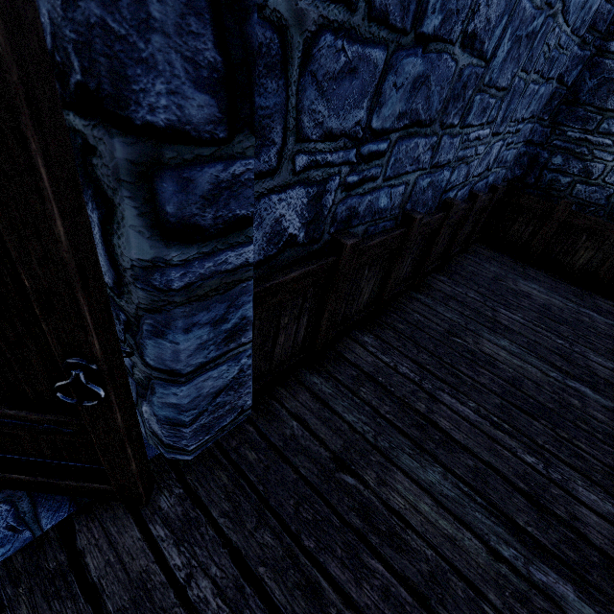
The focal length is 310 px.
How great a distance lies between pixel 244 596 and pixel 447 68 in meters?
3.04

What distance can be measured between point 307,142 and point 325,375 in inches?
67.4

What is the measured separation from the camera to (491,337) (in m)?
3.36

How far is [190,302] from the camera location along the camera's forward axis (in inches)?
39.4

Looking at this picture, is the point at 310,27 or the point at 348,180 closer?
the point at 310,27

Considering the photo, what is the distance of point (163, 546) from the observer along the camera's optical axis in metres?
1.46

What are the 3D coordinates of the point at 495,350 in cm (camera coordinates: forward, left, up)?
(318, -195, -45)

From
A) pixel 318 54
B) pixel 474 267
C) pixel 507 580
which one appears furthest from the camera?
pixel 474 267

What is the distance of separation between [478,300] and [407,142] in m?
2.71

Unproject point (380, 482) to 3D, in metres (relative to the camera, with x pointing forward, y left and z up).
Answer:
(1.89, -0.45, -1.08)

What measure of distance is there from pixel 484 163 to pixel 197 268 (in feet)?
12.9

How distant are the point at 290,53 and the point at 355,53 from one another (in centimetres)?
38

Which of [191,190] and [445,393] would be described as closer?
[191,190]

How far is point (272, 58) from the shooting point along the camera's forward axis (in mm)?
1029

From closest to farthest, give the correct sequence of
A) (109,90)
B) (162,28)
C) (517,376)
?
(162,28), (109,90), (517,376)

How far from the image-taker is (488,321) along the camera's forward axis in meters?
3.60

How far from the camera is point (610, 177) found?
15.3 feet

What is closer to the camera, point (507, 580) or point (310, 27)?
point (310, 27)

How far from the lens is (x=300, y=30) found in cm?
105

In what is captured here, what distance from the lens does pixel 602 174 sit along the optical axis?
4715 millimetres

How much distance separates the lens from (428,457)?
2084 millimetres

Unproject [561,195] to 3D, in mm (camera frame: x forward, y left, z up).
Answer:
(5109, -4239, 1860)

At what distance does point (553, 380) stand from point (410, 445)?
190 cm
